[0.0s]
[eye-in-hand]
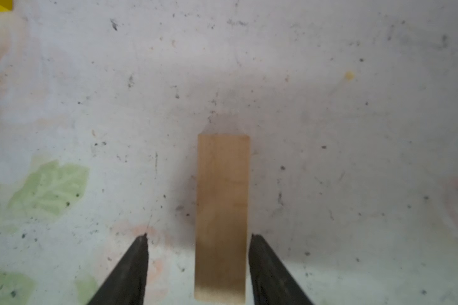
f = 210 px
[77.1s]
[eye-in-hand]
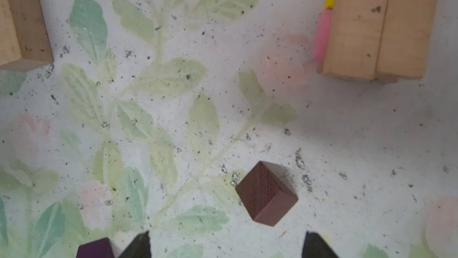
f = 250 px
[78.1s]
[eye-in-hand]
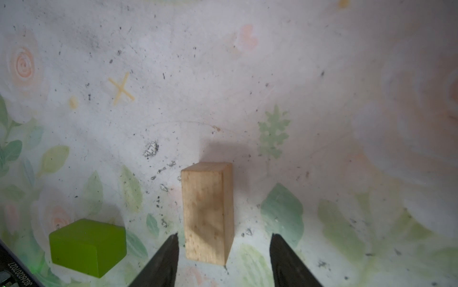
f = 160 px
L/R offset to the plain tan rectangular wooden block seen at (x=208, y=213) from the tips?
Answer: Left: 0.010 m
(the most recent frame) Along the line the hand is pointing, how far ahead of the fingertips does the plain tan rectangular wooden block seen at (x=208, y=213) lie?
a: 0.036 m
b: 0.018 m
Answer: b
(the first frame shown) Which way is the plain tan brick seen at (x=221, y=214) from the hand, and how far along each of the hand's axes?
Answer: Right: 0.012 m, then up: 0.009 m, then forward: 0.010 m
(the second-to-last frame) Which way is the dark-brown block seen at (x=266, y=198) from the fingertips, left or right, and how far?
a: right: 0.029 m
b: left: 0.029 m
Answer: a
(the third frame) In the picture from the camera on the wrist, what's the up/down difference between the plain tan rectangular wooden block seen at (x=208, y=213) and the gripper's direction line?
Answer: Up: 0.004 m
